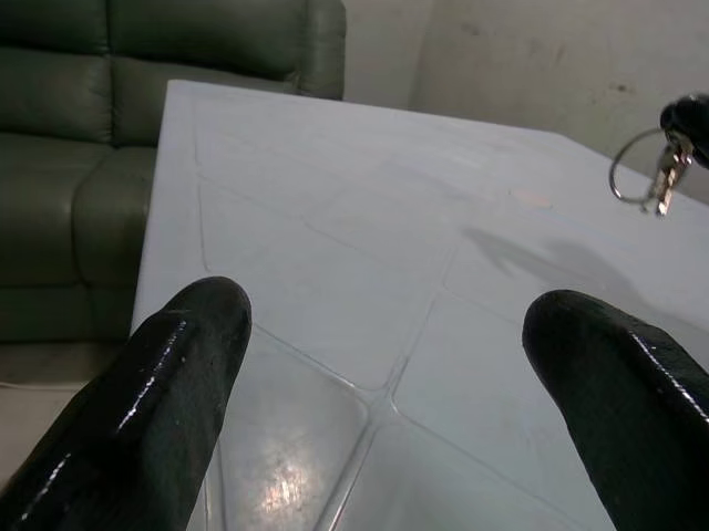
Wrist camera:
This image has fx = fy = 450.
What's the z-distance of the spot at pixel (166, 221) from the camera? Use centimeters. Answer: 29 cm
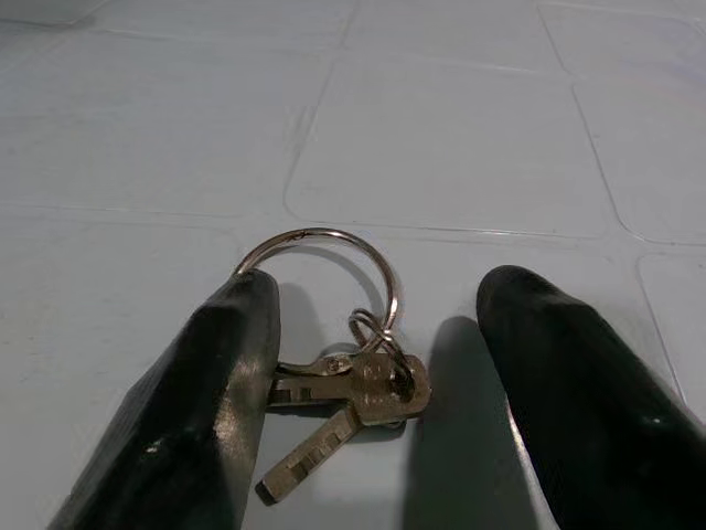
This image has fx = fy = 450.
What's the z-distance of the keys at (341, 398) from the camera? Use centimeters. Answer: 9 cm
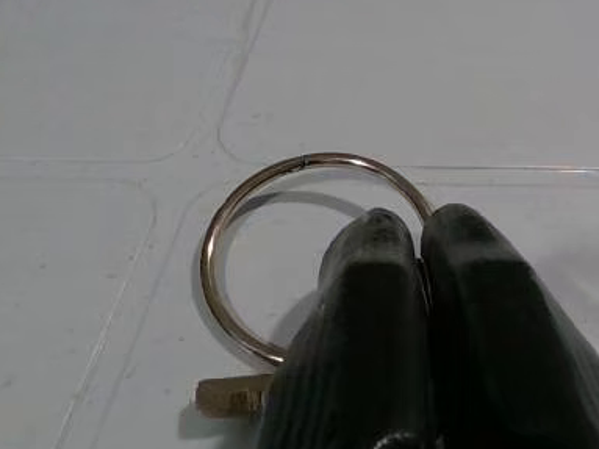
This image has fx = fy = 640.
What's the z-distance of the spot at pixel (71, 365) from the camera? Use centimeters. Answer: 11 cm
